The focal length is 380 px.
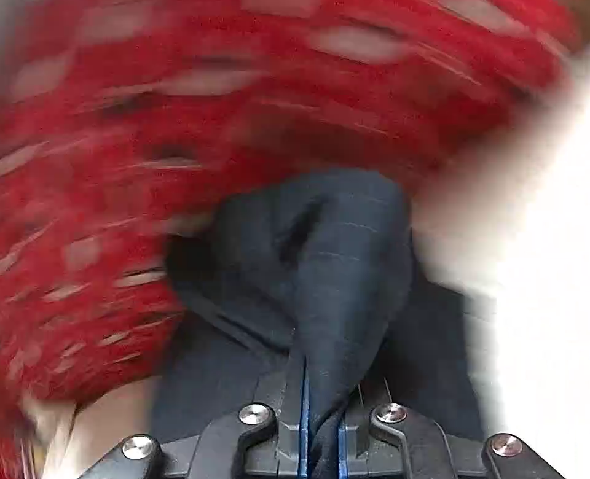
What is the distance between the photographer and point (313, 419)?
86 mm

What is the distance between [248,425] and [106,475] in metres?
0.04

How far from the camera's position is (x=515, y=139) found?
0.19 m

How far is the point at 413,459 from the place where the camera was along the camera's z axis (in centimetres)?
6.4

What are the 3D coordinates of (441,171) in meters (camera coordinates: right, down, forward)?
(0.094, -0.044, 0.227)

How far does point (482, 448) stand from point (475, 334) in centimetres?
10.7

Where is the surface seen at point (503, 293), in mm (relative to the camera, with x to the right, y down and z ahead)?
(102, 27, 163)

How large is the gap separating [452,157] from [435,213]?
41mm

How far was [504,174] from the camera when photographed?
191 millimetres

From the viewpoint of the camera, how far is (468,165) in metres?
0.21

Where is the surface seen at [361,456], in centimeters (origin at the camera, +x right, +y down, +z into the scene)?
(1.4, 4.9, 7.4)

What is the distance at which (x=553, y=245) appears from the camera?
0.498ft

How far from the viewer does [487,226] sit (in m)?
0.19

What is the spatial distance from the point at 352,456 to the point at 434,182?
0.19 metres

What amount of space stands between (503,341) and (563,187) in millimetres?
86

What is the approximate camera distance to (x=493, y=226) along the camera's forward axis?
0.601ft

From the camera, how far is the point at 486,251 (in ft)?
0.59
